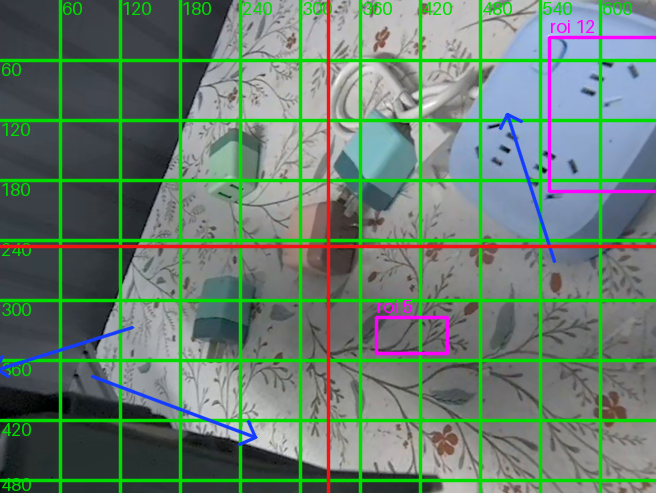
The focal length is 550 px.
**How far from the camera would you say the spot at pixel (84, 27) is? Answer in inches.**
24.8 inches.

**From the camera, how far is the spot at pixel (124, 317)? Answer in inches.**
25.2 inches.

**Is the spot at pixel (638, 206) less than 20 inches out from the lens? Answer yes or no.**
Yes.

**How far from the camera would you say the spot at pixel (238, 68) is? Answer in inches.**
23.4 inches.

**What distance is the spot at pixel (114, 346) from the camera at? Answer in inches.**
25.2 inches.

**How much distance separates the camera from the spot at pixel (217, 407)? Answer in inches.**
17.6 inches.

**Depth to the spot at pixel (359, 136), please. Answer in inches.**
14.0 inches.

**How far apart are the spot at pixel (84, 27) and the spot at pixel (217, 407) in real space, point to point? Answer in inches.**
15.6 inches.

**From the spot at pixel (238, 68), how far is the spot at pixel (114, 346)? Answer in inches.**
12.1 inches.

